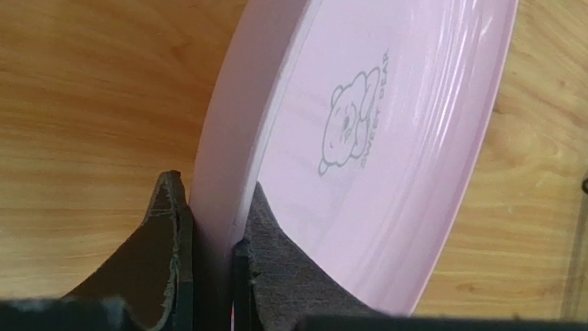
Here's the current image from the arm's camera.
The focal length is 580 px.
Depth reading at the point at (x=229, y=150) (cm)?
Answer:
~10.1cm
Distance to the point at (x=266, y=18) exceeds distance to the point at (x=258, y=286) by how much (cm)?
Answer:
~2.1cm
Figure out whether the point at (x=504, y=218) or the point at (x=581, y=304) is nearer the camera.
Answer:
the point at (x=504, y=218)
Taking depth into account, what's the distance between the point at (x=581, y=304) and the point at (x=4, y=229) (cm)?
Answer:
~54.8cm
How far away from the viewer does the point at (x=4, y=229) sit (cm)?
Answer:
~18.0cm
What is the distance between the camera and the point at (x=287, y=303) (cm)?
Answer:
~7.3cm
how far between the point at (x=504, y=218) and the point at (x=229, y=150)
In cm, please.
Answer:
~37.8cm
